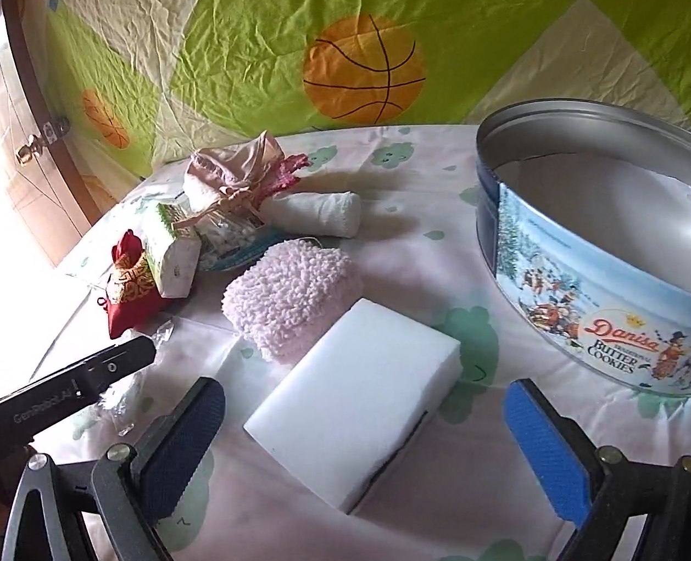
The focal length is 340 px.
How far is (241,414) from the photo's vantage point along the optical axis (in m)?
0.164

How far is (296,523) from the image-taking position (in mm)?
117

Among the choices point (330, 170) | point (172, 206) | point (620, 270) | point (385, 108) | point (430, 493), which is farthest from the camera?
point (385, 108)

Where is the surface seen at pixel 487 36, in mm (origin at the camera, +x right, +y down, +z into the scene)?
(144, -257, 261)

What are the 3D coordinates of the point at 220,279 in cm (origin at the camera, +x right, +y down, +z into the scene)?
(-9.9, -0.1, 25.3)

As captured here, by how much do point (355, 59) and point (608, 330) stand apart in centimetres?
35.7

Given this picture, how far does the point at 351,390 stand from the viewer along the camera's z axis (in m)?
0.133

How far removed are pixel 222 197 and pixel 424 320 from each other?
0.567ft

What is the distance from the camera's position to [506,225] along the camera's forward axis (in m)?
0.152

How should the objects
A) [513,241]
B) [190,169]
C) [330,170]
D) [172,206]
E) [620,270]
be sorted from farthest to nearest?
[330,170] → [190,169] → [172,206] → [513,241] → [620,270]

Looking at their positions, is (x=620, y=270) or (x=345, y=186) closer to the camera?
(x=620, y=270)

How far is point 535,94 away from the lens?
0.299 meters

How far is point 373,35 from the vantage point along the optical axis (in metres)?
0.292

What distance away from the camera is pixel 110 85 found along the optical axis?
0.433 m

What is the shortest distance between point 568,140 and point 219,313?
345 mm

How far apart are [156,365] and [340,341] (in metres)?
0.142

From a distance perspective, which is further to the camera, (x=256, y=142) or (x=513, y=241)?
(x=256, y=142)

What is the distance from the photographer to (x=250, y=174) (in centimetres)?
26.8

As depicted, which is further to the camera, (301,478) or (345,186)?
(345,186)

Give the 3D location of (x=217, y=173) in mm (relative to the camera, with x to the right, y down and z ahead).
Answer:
(-116, -95, 277)

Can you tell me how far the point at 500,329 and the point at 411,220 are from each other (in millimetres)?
116

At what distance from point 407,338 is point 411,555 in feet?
0.312

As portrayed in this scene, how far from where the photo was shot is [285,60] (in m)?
0.342
